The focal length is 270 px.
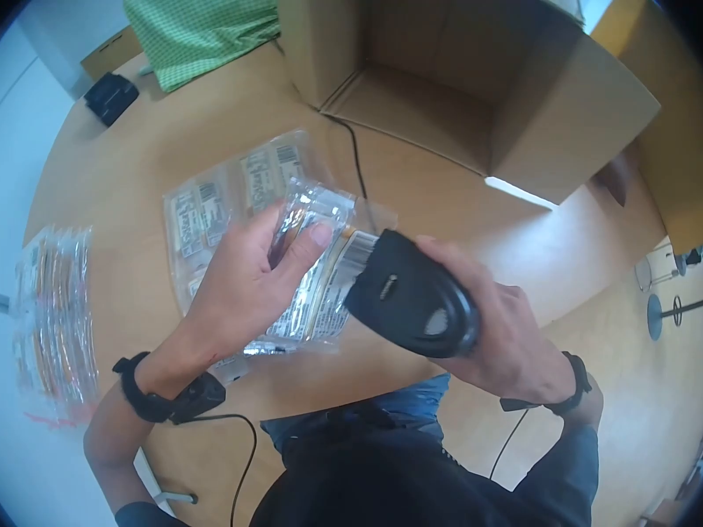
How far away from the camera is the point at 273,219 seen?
0.179 metres

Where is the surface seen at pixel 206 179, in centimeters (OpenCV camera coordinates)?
(-21.1, -12.6, 34.2)

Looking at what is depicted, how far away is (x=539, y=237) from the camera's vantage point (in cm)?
33.7

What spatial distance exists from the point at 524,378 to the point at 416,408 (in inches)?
14.53

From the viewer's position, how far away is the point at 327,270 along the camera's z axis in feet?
0.729

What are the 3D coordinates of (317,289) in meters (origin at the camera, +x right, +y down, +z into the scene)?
(-0.029, 0.022, 0.223)

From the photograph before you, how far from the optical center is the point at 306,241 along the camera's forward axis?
0.188m

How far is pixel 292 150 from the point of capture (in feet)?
1.160

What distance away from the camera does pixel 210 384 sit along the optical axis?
0.207 metres

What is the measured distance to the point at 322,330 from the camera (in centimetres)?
23.6

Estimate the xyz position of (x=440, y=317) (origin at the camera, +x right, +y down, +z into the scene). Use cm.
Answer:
(5.4, 3.2, 15.4)

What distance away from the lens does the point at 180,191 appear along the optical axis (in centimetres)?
33.6

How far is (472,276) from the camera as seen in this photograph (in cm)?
15.0
